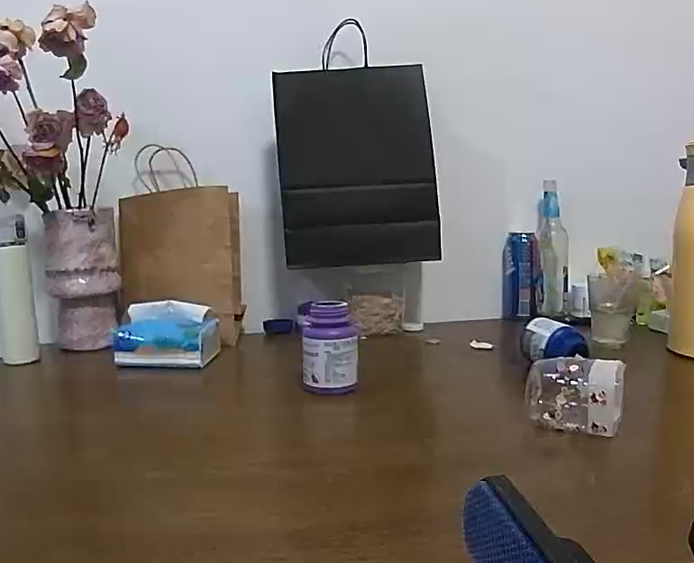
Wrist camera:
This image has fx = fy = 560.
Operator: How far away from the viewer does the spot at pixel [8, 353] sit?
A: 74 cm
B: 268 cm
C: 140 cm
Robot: A
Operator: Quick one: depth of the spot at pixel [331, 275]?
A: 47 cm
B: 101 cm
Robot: B
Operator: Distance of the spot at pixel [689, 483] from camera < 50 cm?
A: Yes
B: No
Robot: A
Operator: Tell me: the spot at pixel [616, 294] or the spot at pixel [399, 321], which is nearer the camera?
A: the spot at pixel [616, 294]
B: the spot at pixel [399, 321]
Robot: A
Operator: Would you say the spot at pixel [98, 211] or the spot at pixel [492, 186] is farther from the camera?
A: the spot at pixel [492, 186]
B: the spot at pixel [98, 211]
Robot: A
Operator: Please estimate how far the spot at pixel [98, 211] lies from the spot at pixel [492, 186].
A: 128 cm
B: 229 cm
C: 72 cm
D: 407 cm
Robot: C
